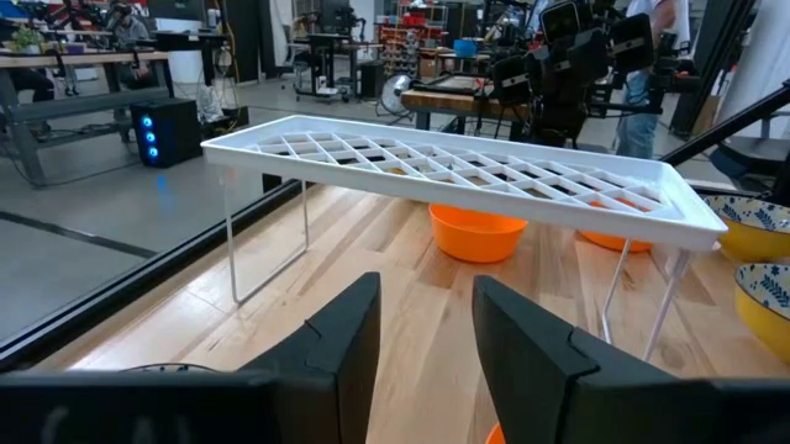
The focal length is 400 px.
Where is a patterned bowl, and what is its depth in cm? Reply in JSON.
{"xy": [756, 241], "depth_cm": 47.4}
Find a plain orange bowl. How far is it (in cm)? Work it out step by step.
Pixel: (475, 234)
Endpoints: (433, 229), (517, 244)
Span in the image = sqrt((517 - 433)^2 + (244 - 229)^2) = 85 px
Physical span ≈ 9.8 cm
Depth = focal length * physical span / span in the image = 400 * 9.8 / 85 = 46.1 cm
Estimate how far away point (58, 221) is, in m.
2.320
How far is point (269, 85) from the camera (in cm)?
452.9
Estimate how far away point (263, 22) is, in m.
4.138
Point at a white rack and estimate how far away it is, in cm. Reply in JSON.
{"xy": [601, 193], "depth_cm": 28.0}
